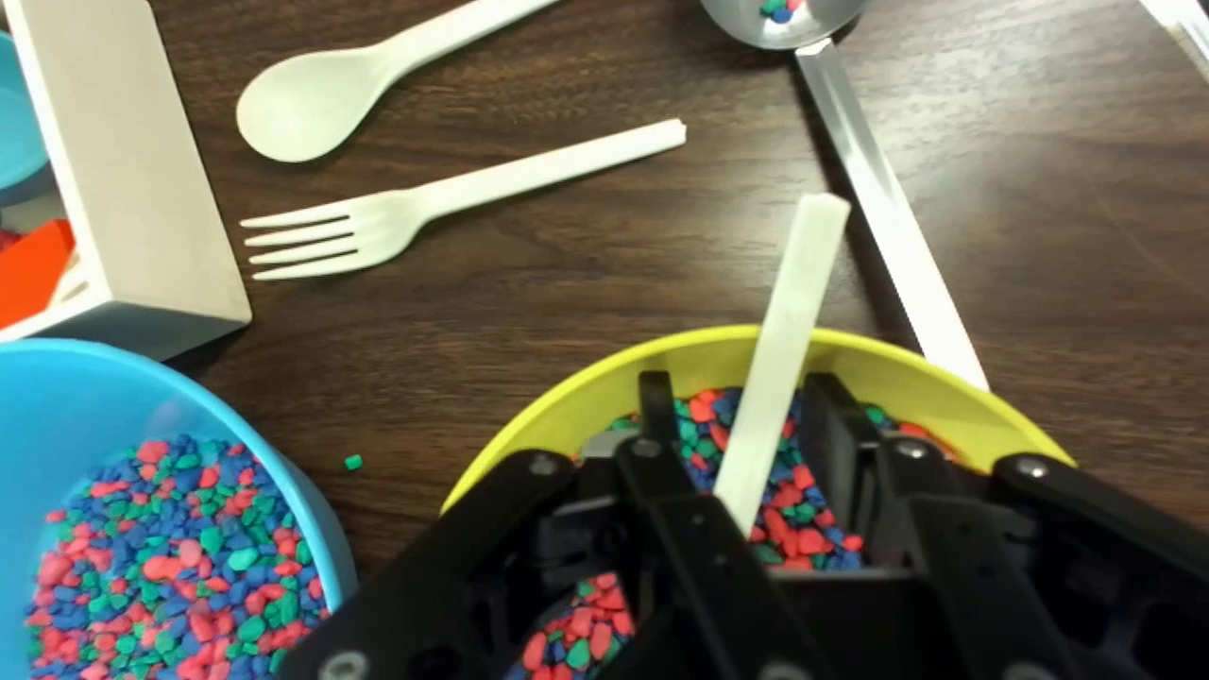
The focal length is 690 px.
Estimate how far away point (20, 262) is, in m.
0.216
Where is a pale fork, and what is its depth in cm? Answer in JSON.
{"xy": [472, 189], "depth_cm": 23.0}
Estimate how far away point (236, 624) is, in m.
0.223
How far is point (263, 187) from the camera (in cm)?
24.9
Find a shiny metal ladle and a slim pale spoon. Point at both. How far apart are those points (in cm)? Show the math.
Shiny metal ladle: pixel (893, 222), depth ≈ 20.5 cm
Slim pale spoon: pixel (783, 350), depth ≈ 15.7 cm
Offset across the image ≈ 5.8 cm
Depth offset = 20.5 − 15.7 = 4.8 cm
Total distance = √(offset across the image² + depth offset²) = √(5.8² + 4.8²) = 7.5 cm
